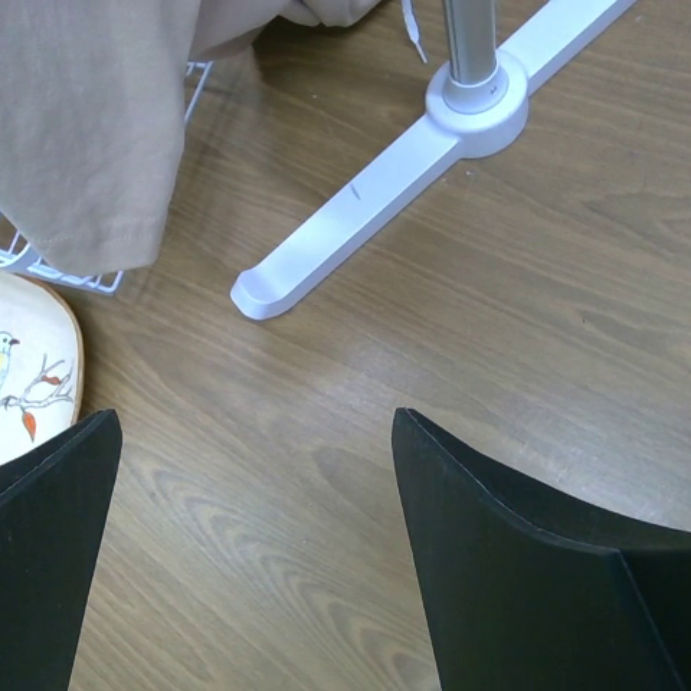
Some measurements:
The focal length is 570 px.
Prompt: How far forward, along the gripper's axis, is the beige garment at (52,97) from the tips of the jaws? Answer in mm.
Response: Approximately 120 millimeters.

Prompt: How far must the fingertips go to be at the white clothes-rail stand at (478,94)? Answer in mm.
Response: Approximately 255 millimeters.

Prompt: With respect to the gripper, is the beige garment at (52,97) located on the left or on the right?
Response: Left.

